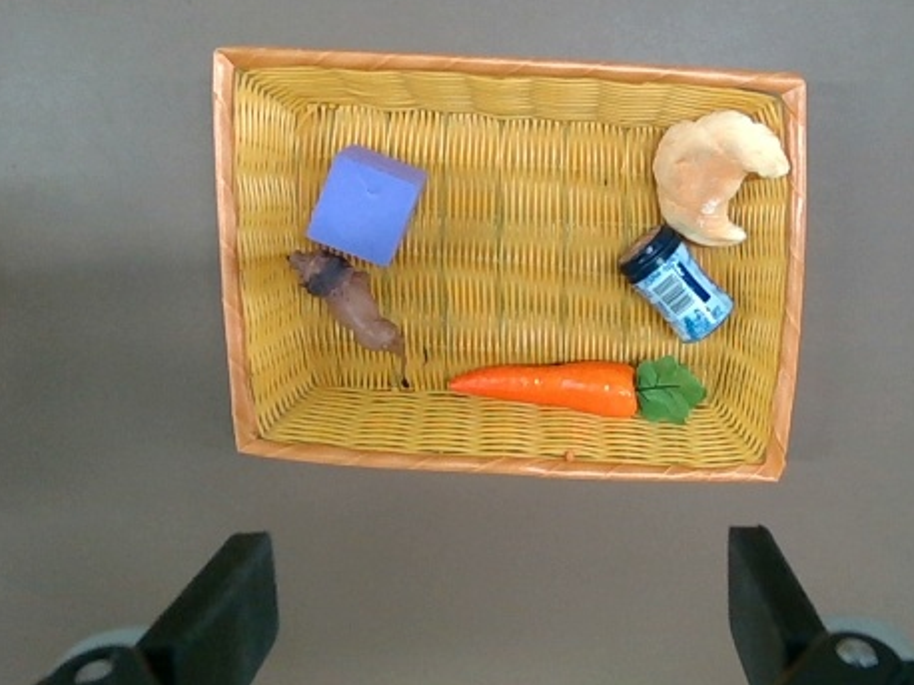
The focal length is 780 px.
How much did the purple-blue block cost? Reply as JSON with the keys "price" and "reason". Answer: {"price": null, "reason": "The photo doesn't show what the block cost, so I can't tell."}
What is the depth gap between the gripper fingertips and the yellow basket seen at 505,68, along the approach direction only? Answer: 36.1 centimetres.
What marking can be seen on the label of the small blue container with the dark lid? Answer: The label has a barcode made of dark lines on it.
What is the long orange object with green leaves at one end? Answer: A carrot, possibly a toy one
